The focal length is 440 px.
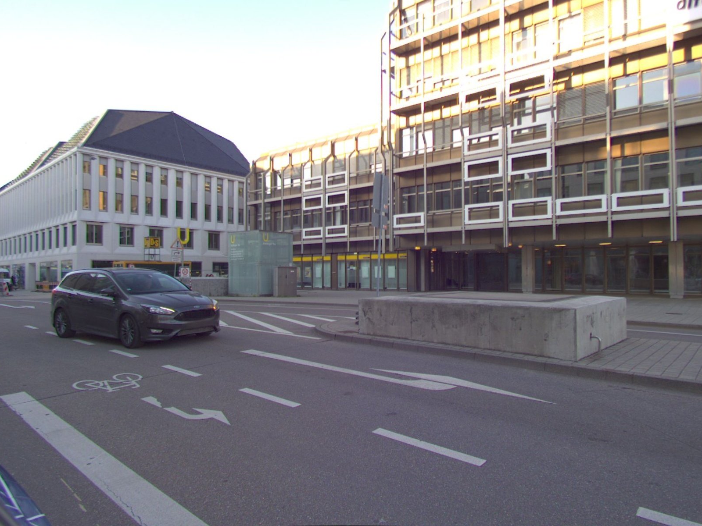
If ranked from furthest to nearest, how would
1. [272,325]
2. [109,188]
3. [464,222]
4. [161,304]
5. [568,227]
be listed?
1. [109,188]
2. [464,222]
3. [568,227]
4. [272,325]
5. [161,304]

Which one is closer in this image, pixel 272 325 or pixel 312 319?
pixel 272 325

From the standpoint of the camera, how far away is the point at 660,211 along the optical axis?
20295 millimetres

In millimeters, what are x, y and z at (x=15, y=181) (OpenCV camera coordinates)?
(-47628, -11298, 61680)

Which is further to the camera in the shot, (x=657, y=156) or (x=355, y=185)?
(x=355, y=185)

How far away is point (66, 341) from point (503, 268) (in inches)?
1281

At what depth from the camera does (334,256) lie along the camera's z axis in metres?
36.8

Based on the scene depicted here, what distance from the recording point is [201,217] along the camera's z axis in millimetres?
49446

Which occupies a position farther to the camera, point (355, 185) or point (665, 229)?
point (355, 185)

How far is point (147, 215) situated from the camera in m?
45.2

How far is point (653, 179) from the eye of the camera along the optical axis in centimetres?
2682

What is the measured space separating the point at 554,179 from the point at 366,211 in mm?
17044

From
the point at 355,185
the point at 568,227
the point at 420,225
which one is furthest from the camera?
the point at 355,185

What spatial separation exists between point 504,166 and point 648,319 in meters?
12.8

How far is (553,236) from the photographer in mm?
23922

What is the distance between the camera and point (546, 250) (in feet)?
100

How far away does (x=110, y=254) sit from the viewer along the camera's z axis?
42151mm

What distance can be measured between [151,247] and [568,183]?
34.3 metres

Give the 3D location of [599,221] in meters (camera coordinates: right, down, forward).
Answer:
(12.24, -2.01, 21.66)

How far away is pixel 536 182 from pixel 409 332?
796 inches

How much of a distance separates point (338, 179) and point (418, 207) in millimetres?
9991

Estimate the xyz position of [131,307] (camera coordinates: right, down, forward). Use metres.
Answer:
(-4.05, 0.80, 8.03)

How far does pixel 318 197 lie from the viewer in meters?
36.2
